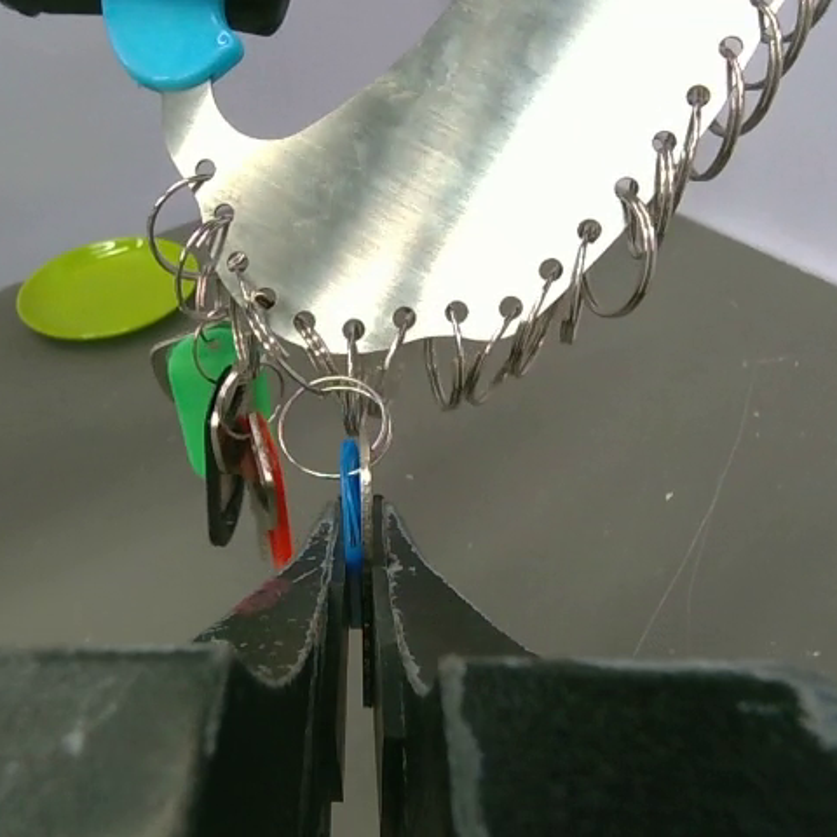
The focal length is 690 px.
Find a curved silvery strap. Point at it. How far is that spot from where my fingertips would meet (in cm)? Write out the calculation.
Where the fingertips would meet: at (364, 517), depth ≈ 14.9 cm
Curved silvery strap: at (426, 199), depth ≈ 12.8 cm
Forward = object depth - fingertip depth = 12.8 - 14.9 = -2.1 cm
Right of the fingertips ≈ 1.2 cm
Down from the fingertips ≈ -6.2 cm
Total distance = √(forward² + right² + down²) = √((-2.1)² + 1.2² + (-6.2)²) = 6.7 cm
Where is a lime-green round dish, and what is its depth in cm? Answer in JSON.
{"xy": [105, 288], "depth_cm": 59.5}
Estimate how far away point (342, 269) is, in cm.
13.4
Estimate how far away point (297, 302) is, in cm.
13.6
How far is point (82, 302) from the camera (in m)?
0.582
